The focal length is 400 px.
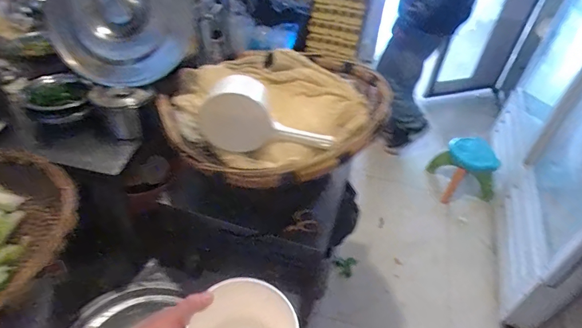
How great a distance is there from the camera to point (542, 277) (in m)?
1.284

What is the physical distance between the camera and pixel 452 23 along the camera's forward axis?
1.657 meters

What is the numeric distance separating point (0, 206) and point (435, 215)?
167.5 cm

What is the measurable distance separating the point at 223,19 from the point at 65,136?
1.615m

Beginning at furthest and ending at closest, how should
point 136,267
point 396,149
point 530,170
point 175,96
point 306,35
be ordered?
point 306,35, point 396,149, point 530,170, point 136,267, point 175,96

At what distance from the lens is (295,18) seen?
7.218ft

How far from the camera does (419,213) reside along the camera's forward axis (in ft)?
6.221

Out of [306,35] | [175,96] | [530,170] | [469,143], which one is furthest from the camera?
[306,35]

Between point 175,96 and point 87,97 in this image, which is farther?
point 175,96

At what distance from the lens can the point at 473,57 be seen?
244.2cm

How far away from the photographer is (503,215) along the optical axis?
1.728m

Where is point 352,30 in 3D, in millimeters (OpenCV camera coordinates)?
(339, -734, 2202)

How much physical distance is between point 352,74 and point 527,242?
1.002 meters

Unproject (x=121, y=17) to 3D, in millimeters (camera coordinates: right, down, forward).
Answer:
(-450, -388, 1059)

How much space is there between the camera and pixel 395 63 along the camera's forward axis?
6.022 feet

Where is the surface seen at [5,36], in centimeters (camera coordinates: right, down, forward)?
(-77.1, -34.3, 108.0)

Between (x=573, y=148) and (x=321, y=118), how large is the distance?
3.260 ft

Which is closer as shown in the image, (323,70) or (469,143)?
(323,70)

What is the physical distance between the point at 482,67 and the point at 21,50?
2404 mm

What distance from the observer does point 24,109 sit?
0.892 meters

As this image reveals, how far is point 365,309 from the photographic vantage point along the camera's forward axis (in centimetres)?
156.2

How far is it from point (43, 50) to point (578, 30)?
2433 mm

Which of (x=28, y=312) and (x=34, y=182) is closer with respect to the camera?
(x=34, y=182)
